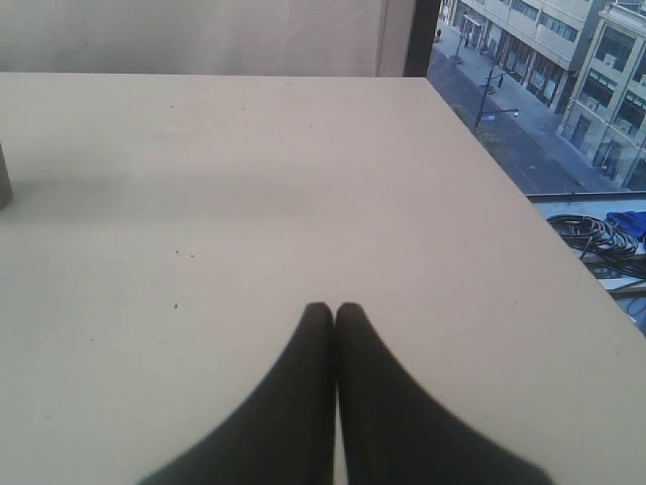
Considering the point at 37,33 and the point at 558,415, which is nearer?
the point at 558,415

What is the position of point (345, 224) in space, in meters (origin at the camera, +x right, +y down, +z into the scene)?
(0.021, 0.005, 0.436)

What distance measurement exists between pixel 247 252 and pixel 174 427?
15.4 centimetres

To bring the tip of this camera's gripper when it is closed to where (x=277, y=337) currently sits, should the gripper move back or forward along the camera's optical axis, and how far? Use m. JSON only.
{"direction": "forward", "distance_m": 0.205}

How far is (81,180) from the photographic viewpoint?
0.46 metres

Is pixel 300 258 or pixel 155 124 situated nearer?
pixel 300 258

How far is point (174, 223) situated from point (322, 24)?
0.46m

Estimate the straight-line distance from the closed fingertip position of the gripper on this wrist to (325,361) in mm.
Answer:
28

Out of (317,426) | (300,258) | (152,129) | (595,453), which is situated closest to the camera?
(317,426)

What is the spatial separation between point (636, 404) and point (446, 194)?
0.796ft

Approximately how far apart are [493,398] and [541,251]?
172 mm

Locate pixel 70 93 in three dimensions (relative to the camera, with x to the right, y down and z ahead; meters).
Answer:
(-0.312, -0.156, 0.622)

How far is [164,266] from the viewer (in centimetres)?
37.4

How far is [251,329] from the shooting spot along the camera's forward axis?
33.0 centimetres

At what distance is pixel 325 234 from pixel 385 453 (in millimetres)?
361

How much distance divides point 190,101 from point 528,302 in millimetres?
466

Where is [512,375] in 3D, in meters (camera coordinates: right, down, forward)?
(0.120, 0.098, 0.315)

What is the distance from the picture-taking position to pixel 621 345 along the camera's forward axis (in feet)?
1.13

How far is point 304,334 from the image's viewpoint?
10.1cm

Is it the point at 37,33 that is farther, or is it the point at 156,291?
the point at 37,33

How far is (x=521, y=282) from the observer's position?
0.39 m

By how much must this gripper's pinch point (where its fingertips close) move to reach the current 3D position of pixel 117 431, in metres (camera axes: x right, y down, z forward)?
(-0.109, 0.078, 0.145)

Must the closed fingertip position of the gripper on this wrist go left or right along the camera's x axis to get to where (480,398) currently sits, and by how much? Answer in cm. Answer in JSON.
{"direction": "right", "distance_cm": 9.3}

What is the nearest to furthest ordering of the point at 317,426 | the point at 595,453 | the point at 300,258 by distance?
the point at 317,426, the point at 595,453, the point at 300,258

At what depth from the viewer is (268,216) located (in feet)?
1.44

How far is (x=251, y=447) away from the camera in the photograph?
0.212 ft

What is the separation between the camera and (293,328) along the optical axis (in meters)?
0.33
